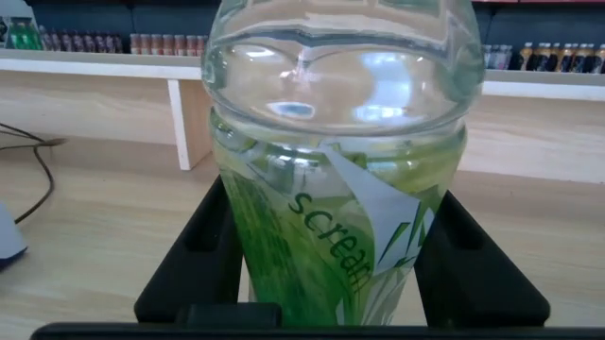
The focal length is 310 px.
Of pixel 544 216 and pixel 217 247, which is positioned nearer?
pixel 217 247

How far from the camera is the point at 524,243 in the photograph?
368mm

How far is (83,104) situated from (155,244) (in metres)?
0.444

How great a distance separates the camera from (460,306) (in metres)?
0.069

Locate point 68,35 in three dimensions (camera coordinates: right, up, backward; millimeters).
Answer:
(-1389, 801, -1836)

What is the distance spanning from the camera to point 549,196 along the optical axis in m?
0.458

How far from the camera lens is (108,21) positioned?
6.550 ft

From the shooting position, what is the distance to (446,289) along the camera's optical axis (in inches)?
3.00

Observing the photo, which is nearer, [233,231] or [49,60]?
[233,231]

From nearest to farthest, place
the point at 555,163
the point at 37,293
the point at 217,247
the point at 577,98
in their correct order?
the point at 217,247 < the point at 37,293 < the point at 577,98 < the point at 555,163

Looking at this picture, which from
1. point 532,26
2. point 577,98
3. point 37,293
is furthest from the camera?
point 532,26

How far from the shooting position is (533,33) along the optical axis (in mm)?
1619

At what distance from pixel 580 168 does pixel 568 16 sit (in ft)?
5.260

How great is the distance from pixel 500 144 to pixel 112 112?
715 mm

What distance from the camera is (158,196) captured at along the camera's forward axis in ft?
1.461

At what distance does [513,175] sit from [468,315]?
54.6 centimetres

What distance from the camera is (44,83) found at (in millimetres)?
619

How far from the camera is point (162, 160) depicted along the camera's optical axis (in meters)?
0.557

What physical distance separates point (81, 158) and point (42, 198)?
0.146 meters

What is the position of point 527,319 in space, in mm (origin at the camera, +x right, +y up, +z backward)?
(46, -31, -63)

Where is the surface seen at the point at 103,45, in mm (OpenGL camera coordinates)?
(-1217, 761, -1892)

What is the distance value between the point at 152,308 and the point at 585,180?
650mm

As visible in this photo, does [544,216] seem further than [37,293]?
Yes
